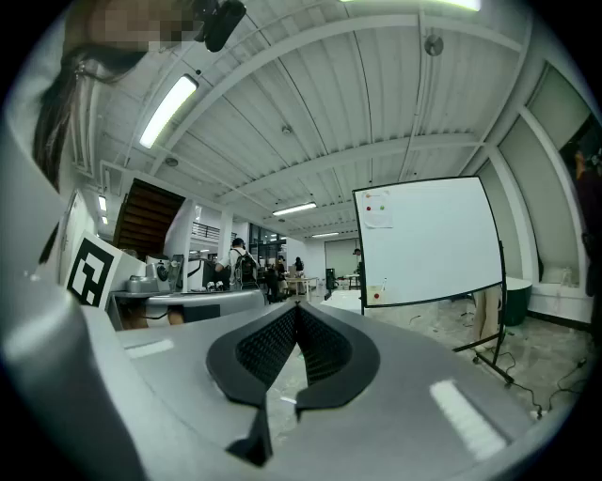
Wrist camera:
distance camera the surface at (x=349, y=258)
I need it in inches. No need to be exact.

That's 172 in.

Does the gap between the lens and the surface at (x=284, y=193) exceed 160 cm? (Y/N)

Y.

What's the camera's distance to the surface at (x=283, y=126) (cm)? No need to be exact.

Somewhere near 153 cm.

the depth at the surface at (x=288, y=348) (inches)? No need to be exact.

4 in.

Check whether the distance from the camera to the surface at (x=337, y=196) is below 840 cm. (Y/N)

Y.

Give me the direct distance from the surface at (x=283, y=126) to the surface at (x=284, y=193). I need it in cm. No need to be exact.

Best guess: 170 cm.

